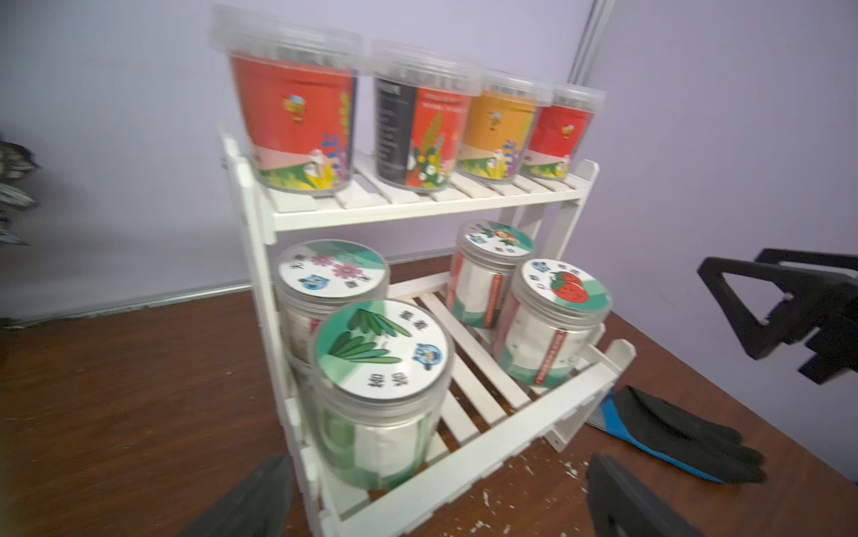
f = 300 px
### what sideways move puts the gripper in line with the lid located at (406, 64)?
1.2 centimeters left

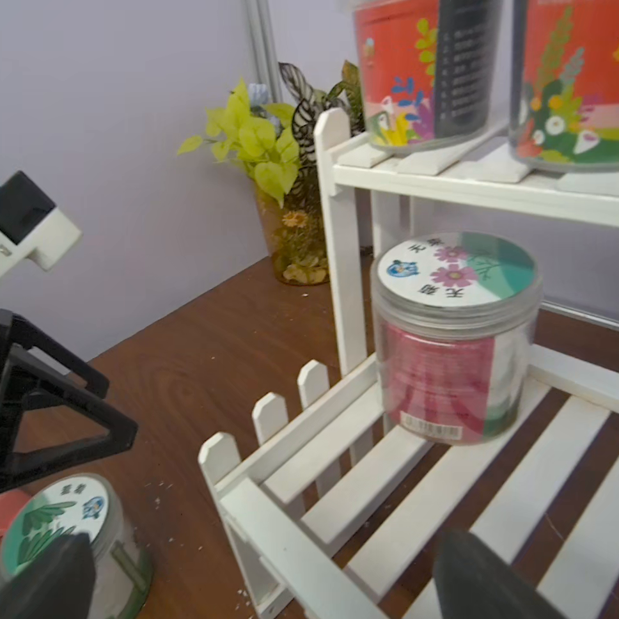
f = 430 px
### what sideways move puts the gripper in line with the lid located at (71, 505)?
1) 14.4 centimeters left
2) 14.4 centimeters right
1

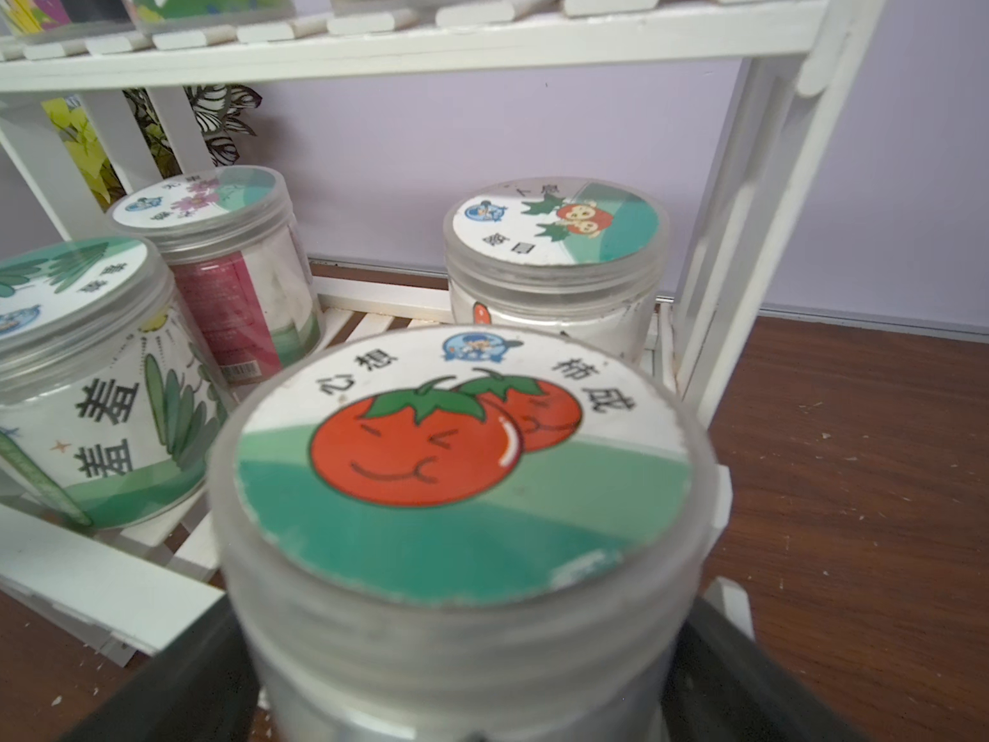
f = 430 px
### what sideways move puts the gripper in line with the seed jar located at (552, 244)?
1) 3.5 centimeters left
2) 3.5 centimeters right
2

